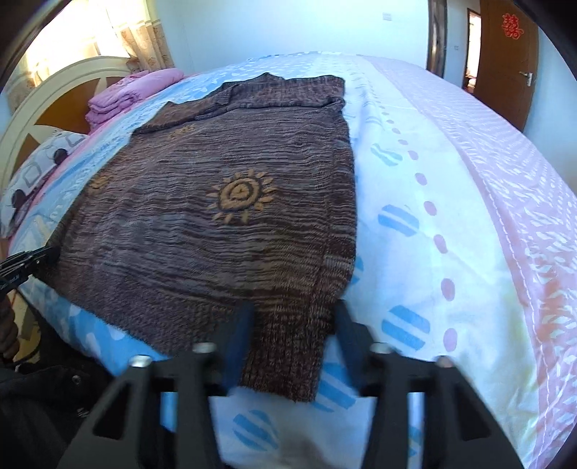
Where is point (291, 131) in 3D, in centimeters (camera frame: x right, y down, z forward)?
(0.6, -12.0, 21.2)

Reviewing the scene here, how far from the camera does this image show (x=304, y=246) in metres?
0.130

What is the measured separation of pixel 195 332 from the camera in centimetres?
11.1

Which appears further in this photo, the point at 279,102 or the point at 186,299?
the point at 279,102

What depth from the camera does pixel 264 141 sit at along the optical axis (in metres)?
0.204

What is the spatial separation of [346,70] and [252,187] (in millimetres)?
538

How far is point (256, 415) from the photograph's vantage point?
85 mm

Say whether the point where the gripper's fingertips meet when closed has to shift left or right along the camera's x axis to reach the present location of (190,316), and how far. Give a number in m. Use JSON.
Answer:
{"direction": "left", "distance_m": 0.057}

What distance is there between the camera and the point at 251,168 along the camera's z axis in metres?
0.178

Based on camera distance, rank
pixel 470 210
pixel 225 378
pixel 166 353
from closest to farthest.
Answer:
pixel 225 378
pixel 166 353
pixel 470 210

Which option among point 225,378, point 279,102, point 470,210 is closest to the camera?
point 225,378

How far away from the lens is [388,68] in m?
0.520

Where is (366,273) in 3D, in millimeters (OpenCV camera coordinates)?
(45, 16, 118)

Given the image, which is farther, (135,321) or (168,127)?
(168,127)

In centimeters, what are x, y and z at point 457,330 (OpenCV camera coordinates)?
(9.6, 4.8, 8.8)

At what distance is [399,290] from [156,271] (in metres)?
0.156

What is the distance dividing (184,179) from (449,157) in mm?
265

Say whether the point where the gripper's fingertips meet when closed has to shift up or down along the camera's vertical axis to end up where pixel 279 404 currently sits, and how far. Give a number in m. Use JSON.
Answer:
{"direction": "down", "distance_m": 0.042}

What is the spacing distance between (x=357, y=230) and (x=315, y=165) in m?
0.069

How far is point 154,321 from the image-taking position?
0.117m

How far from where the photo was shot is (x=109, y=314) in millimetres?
121

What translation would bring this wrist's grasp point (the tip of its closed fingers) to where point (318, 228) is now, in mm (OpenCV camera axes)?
(19, -46, 5)

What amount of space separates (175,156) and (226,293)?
7.01 inches

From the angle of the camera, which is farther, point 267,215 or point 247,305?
point 267,215

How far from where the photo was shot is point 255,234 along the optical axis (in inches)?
5.56

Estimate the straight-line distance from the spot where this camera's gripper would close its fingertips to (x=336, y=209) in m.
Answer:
0.068

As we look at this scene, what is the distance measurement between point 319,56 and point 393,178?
3.244 feet
